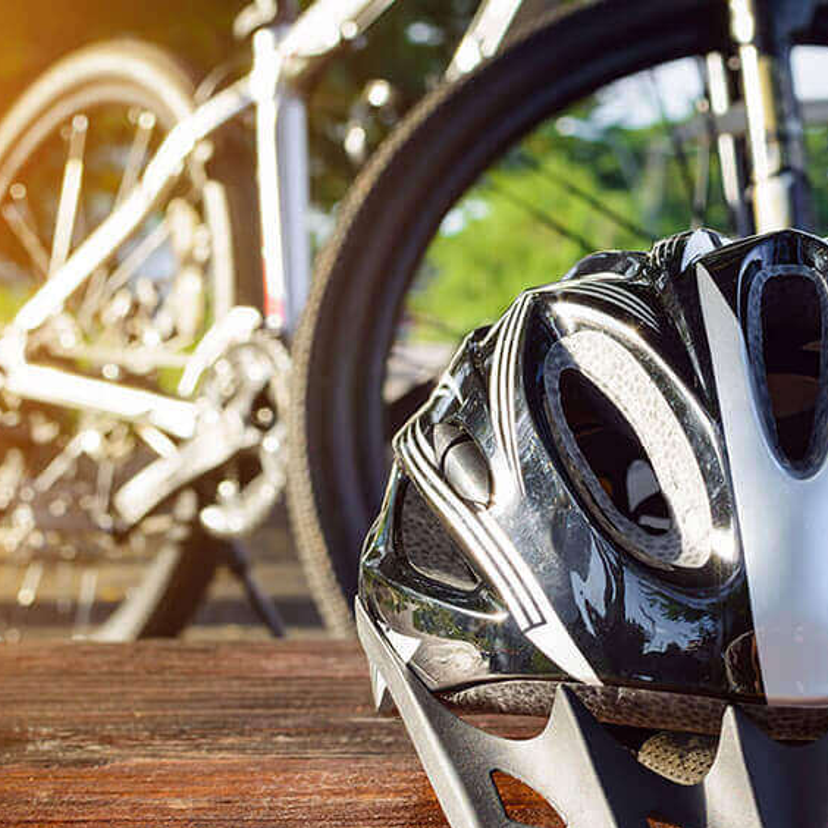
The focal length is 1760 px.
What's the distance to point (x=567, y=750) from the camera position? [centimetres]
=> 89.1
Estimate the camera's range to the bicycle wheel at (x=115, y=328). [centimetres]
=> 179.1
Determine whether point (x=667, y=662) is located at a distance greater than 200 cm from the camera.
=> no
How far does point (x=480, y=430) lie from the point of view of this shot? [centimetres]
=> 95.8
What distance separates point (x=620, y=361) from the camera? [centimetres]
=> 95.1
